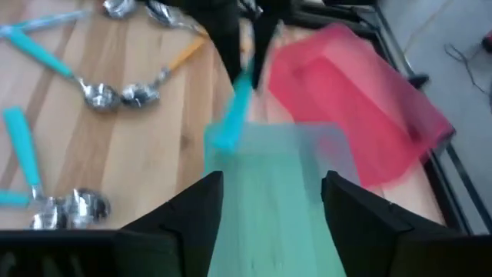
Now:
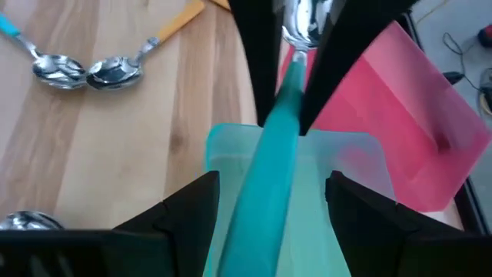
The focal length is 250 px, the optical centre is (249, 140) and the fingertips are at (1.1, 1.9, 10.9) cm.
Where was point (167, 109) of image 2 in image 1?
[178, 120]
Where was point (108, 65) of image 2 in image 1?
[134, 89]
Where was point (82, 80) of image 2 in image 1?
[116, 100]
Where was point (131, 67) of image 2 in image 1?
[151, 90]
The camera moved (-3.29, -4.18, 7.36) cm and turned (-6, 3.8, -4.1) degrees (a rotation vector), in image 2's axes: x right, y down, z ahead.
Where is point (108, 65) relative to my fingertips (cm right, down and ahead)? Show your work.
Match in image 1: (134, 89)
Lens distortion: small, but the shift is too small to rely on once the turn is undone
Estimated depth ≈ 25.4 cm
Right of the camera = (x - centre x) × depth / focal length = (108 - 249) × 25.4 / 250 = -14.3 cm
Down from the camera = (y - centre y) × depth / focal length = (65 - 140) × 25.4 / 250 = -7.6 cm
Offset = (right, down, depth) - fingertips = (-14.3, -7.6, 25.4) - (1.1, 1.9, 10.9) = (-15.4, -9.5, 14.5) cm
Between the fingers? no
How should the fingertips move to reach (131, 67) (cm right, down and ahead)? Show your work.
Match in image 1: (151, 90)
Lens distortion: small, but the shift is too small to rely on once the turn is undone
Estimated depth ≈ 26.6 cm
Right of the camera = (x - centre x) × depth / focal length = (131 - 249) × 26.6 / 250 = -12.6 cm
Down from the camera = (y - centre y) × depth / focal length = (67 - 140) × 26.6 / 250 = -7.8 cm
Offset = (right, down, depth) - fingertips = (-12.6, -7.8, 26.6) - (1.1, 1.9, 10.9) = (-13.7, -9.7, 15.7) cm
Between the fingers? no
